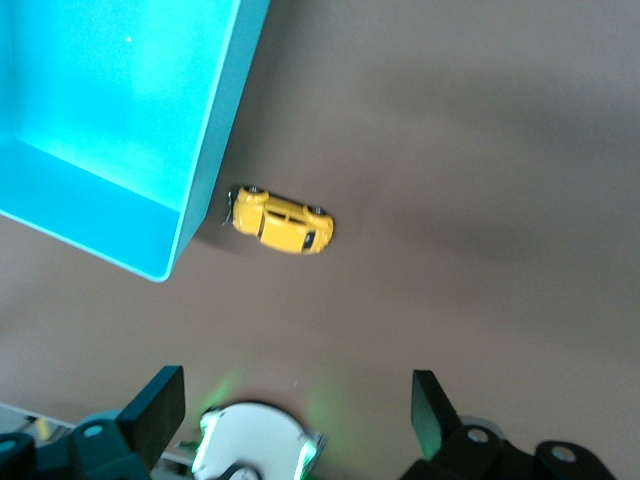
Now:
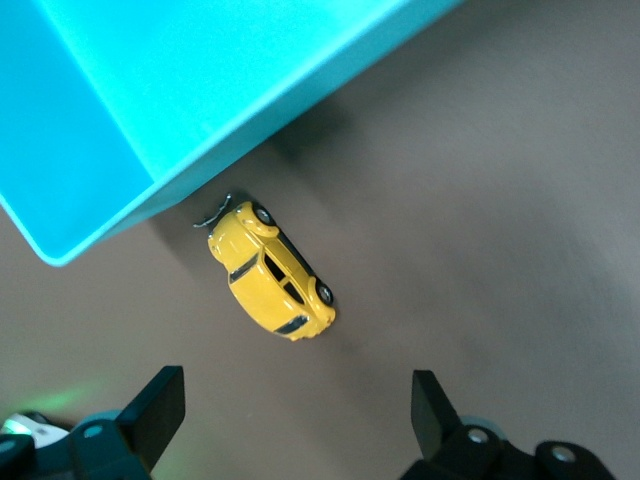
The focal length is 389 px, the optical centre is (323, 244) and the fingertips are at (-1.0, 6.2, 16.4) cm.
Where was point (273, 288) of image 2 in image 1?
[283, 226]
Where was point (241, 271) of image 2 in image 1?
[261, 229]
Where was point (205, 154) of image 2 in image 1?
[194, 177]
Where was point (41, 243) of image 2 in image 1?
[148, 272]
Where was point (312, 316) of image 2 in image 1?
[317, 228]
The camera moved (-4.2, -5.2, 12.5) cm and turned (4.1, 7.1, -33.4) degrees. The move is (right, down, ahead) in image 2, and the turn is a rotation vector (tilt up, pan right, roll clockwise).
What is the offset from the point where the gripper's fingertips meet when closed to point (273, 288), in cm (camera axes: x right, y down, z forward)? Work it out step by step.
In image 1: (283, 226)
Lens distortion: small
Corrected for the turn = (283, 226) rotated by (-4.1, -7.1, 33.4) degrees = (245, 219)
Shift in y = 219 - 288 = -69 px
Pixels from centre = 219 - 244 = -25 px
Depth = (focal length * move down - pixels from centre * move ahead) / shift = (389 * (-5.2) - (-25) * 12.5) / (-69) = (-2022.8 - (-312.5)) / (-69) = -1710.3 / (-69) = 24.8 cm
Right of the camera = (x - centre x) * depth / focal length = (273 - 323) * 24.8 / 389 = -3.2 cm
Down from the camera = (y - centre y) * depth / focal length = (288 - 244) * 24.8 / 389 = 2.8 cm
Offset = (right, down, depth) - fingertips = (-3.2, 2.8, 24.8) - (-1.0, 6.2, 16.4) = (-2.2, -3.4, 8.4) cm
Would the fingertips close on that exact spot? no
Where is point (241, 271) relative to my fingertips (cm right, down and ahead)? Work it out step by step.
In image 1: (261, 229)
Lens distortion: small
Corrected for the turn = (261, 229) rotated by (-4.1, -7.1, 33.4) degrees = (225, 209)
Shift in y = 209 - 271 = -62 px
Pixels from centre = 209 - 244 = -35 px
Depth = (focal length * move down - pixels from centre * move ahead) / shift = (389 * (-5.2) - (-35) * 12.5) / (-62) = (-2022.8 - (-437.5)) / (-62) = -1585.3 / (-62) = 25.6 cm
Right of the camera = (x - centre x) * depth / focal length = (241 - 323) * 25.6 / 389 = -5.4 cm
Down from the camera = (y - centre y) * depth / focal length = (271 - 244) * 25.6 / 389 = 1.8 cm
Offset = (right, down, depth) - fingertips = (-5.4, 1.8, 25.6) - (-1.0, 6.2, 16.4) = (-4.4, -4.4, 9.2) cm
Would the fingertips close on that exact spot? no
